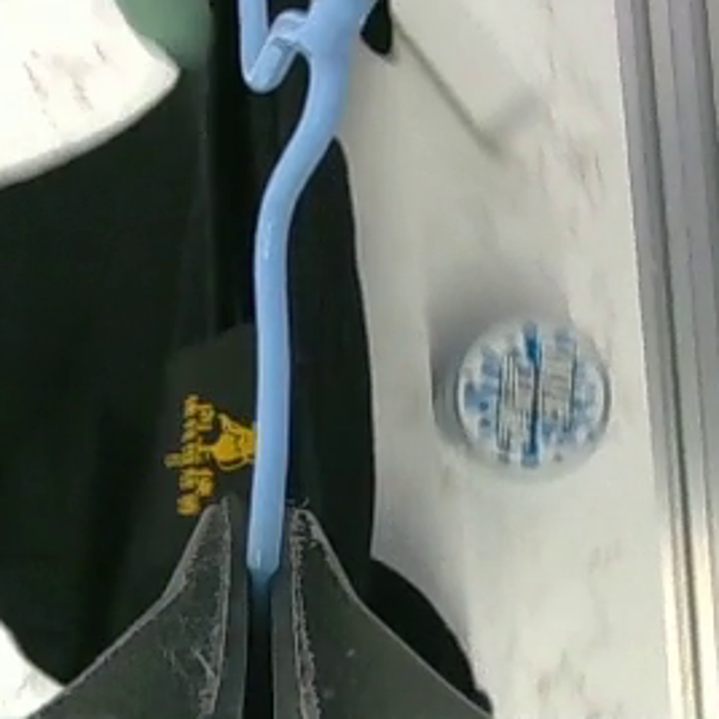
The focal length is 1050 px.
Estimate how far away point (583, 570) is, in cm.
48.4
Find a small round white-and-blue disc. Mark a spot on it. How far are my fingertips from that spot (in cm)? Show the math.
Where the fingertips would meet: at (266, 537), depth: about 14.9 cm
Small round white-and-blue disc: at (532, 401), depth: about 42.1 cm
Ahead = object depth - fingertip depth = 42.1 - 14.9 = 27.2 cm
Right of the fingertips: about 10.3 cm
Down from the fingertips: about -1.7 cm
Straight-line distance = sqrt(ahead^2 + right^2 + down^2) = sqrt(27.2^2 + 10.3^2 + (-1.7)^2) = 29.1 cm
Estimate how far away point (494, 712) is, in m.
0.482
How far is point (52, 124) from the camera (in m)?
0.510
